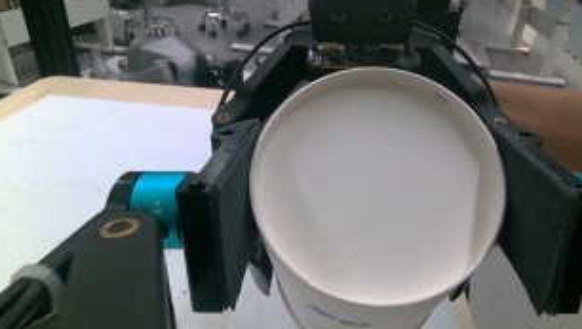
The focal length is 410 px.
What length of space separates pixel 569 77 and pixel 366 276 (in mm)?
3379

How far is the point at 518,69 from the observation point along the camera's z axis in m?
2.837

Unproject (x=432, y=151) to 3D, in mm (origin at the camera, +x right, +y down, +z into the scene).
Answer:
(28, -3, 79)

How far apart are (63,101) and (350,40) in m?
0.533

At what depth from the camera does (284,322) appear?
29.2 cm

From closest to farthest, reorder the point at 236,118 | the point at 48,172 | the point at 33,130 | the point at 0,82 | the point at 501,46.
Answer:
the point at 236,118 → the point at 48,172 → the point at 33,130 → the point at 0,82 → the point at 501,46

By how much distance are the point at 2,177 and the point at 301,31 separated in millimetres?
379

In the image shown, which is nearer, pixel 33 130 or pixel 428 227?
pixel 428 227

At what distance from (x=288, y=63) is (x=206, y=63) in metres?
1.962

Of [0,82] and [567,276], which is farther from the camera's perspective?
[0,82]

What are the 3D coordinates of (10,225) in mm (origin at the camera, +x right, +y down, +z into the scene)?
(-231, 50, 370)

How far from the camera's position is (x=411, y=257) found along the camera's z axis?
7.3 centimetres

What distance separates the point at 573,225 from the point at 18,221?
0.416 metres

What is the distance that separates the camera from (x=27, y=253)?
34.2 cm

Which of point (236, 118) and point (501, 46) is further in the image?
point (501, 46)

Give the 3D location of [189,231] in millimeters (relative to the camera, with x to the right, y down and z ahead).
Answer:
(-18, 12, 78)

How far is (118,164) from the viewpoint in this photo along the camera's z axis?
0.455 metres

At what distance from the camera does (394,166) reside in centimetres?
7.9

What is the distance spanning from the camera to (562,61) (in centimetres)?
300.2

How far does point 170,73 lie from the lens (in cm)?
192.8

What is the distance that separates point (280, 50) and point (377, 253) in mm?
126

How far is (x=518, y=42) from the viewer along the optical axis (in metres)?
3.276

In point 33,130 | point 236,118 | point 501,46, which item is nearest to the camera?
point 236,118
